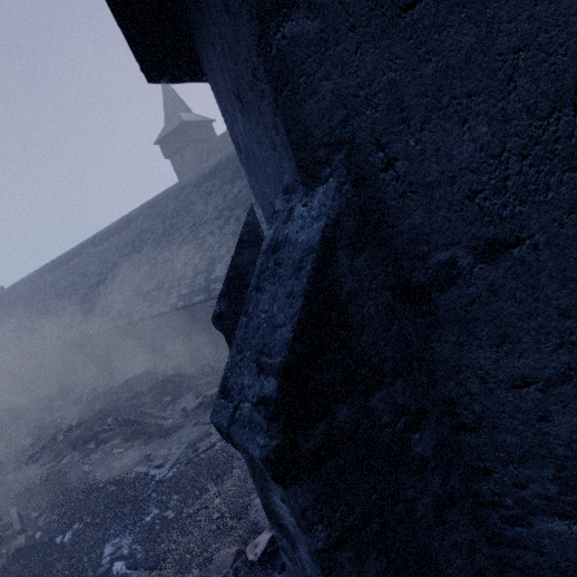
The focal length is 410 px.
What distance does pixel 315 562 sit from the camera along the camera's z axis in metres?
1.93

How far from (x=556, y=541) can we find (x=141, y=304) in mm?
21526

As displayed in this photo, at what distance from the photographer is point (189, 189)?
24.1 meters

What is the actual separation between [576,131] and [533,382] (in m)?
1.12

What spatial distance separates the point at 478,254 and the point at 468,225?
140 mm

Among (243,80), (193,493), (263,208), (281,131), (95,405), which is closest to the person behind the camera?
(281,131)

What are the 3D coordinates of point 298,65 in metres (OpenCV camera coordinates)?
(0.03, -1.07, 2.13)

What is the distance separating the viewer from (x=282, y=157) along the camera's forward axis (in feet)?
8.66

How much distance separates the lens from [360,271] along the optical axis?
213 centimetres

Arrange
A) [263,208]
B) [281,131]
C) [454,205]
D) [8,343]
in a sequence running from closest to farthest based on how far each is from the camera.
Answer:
[454,205] → [281,131] → [263,208] → [8,343]

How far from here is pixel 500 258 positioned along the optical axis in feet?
6.55

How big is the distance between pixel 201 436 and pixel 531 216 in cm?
1095

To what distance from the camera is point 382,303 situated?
2.20m

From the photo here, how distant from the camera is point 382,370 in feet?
7.10

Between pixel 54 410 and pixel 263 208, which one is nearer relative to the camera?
pixel 263 208

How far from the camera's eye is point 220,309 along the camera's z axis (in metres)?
5.53

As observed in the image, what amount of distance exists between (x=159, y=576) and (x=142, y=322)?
53.4ft

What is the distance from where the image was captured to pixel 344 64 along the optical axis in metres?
2.04

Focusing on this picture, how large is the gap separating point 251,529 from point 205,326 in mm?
13105

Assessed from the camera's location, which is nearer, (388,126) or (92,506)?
(388,126)

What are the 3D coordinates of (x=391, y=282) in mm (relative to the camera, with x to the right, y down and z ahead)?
(526, -19, 2245)

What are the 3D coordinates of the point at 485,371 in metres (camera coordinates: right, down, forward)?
(1.00, 0.44, 2.20)

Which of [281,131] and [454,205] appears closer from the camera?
[454,205]
